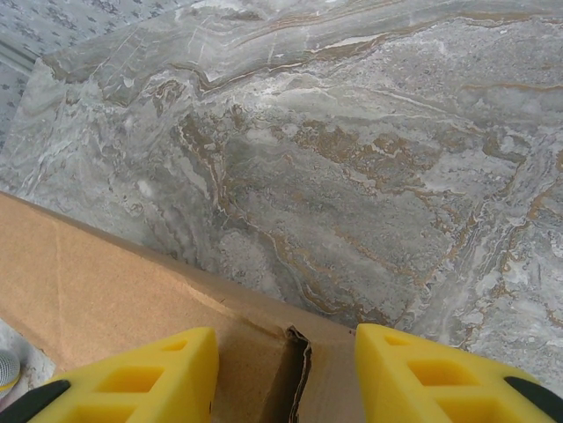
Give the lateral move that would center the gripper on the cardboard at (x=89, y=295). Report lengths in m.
From here, 0.073 meters left.
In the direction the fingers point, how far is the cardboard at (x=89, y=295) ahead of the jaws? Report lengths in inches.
Looks like 1.3 inches.
